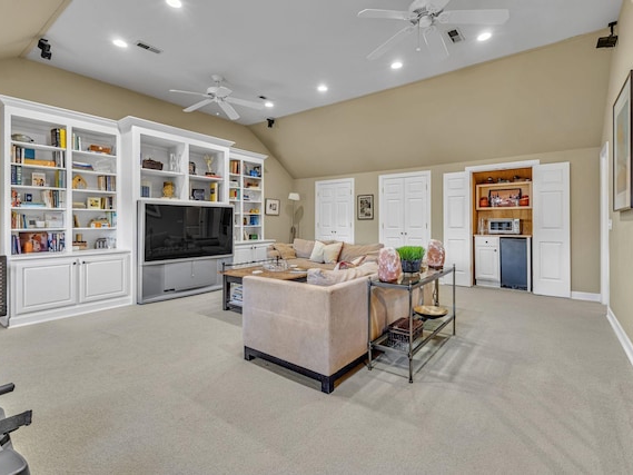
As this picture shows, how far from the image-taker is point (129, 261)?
499 cm

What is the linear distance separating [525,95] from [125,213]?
6224 mm

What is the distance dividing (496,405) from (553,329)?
2115 mm

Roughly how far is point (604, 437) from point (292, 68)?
16.0ft

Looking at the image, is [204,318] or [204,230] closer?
[204,318]

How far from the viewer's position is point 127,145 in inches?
199

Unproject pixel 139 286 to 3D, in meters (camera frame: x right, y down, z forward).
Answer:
(-2.63, 0.73, 4.97)

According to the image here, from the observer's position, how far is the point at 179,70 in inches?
185

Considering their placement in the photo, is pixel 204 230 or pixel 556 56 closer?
pixel 556 56

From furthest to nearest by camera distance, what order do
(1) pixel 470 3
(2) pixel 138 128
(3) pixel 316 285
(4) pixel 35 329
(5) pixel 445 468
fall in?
1. (2) pixel 138 128
2. (4) pixel 35 329
3. (1) pixel 470 3
4. (3) pixel 316 285
5. (5) pixel 445 468

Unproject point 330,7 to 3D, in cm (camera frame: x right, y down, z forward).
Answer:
(15, -228, 325)

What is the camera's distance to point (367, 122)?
6.19 meters

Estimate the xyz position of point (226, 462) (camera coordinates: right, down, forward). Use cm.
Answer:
(-46, 115, 170)

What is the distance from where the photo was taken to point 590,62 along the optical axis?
408 centimetres

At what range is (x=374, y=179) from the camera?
24.3 feet

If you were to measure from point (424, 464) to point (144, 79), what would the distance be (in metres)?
5.81

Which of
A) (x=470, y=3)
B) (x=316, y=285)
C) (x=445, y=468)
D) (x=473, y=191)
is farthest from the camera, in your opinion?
(x=473, y=191)

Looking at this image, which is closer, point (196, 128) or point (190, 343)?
point (190, 343)

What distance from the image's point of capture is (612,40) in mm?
3535

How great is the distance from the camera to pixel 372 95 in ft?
18.4

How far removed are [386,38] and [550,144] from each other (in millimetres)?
3440

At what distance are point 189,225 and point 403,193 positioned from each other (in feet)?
14.0

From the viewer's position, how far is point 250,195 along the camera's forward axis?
7.49 m
